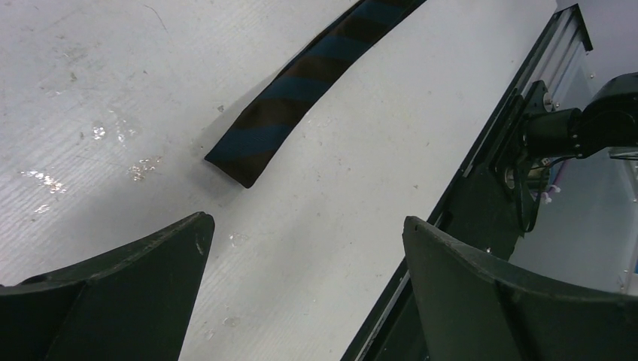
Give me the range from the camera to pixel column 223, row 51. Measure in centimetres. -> 23.5
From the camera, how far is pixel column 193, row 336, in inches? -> 8.6
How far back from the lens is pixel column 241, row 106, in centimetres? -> 24.1
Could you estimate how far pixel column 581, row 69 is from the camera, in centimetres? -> 58.9
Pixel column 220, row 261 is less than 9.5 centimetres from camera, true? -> No
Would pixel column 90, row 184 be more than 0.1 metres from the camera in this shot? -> Yes
